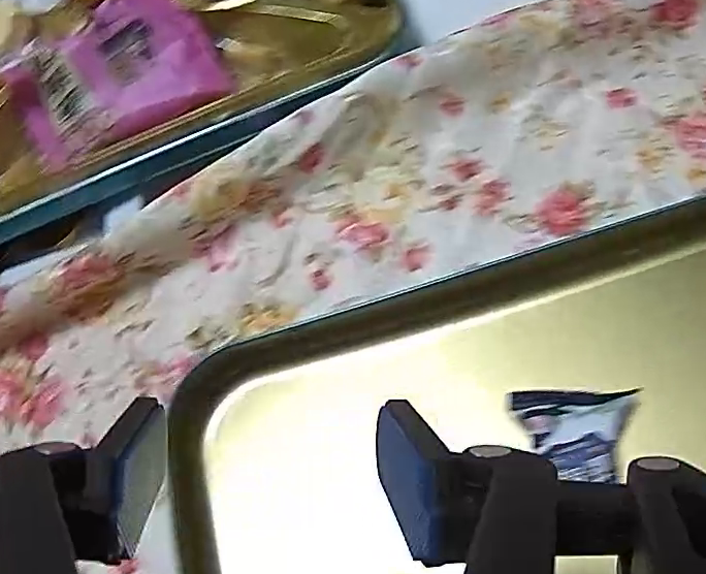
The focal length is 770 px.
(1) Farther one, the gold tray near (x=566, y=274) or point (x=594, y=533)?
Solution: gold tray near (x=566, y=274)
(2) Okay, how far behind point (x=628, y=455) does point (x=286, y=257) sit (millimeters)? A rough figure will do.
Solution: 74
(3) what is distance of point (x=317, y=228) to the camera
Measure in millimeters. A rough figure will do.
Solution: 365
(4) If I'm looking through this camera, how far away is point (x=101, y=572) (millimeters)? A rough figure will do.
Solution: 316
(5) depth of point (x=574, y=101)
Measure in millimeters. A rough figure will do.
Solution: 361
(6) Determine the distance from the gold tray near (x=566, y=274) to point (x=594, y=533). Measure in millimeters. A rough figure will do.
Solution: 240
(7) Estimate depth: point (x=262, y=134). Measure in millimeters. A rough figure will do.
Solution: 345
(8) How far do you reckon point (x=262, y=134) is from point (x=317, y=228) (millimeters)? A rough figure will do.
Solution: 52
